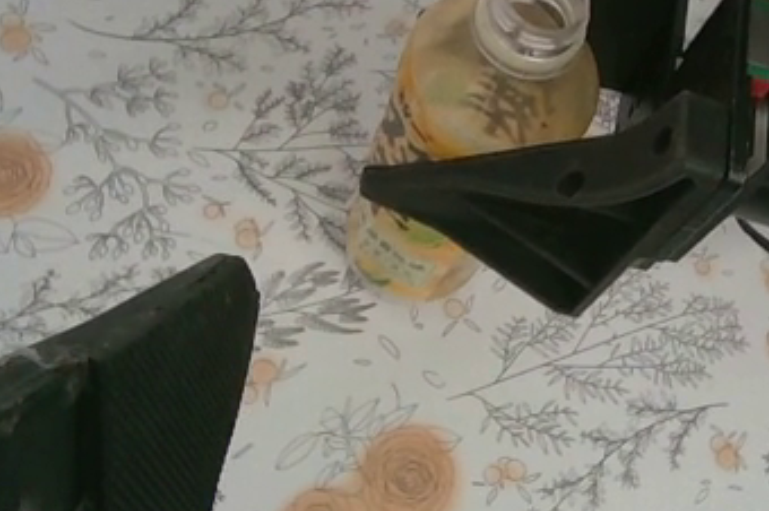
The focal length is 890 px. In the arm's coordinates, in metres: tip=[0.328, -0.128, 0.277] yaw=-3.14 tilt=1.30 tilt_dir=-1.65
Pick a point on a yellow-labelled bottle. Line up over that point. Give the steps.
Yellow-labelled bottle: pixel (496, 64)
Spot straight below the gripper: (368, 443)
Gap right in the image ≈ 0.010 m
Gap up in the image ≈ 0.082 m
Image right, in the arm's axes = (cos(yaw), sin(yaw)) = (cos(-3.14), sin(-3.14)) = (-1.000, -0.002)
Image up, in the arm's axes = (-sin(yaw), cos(yaw)) = (0.002, -1.000)
Move = gap right × image right + gap up × image up = 0.010 × (-1.000, -0.002) + 0.082 × (0.002, -1.000) = (-0.010, -0.082) m
Goal = tip + move = (0.328, -0.128) + (-0.010, -0.082) = (0.318, -0.210) m
Length of the move = √((-0.010)² + (-0.082)²) = 0.083 m
Lined up already (within 0.02 m)? 0.083 ≥ 0.02, so no
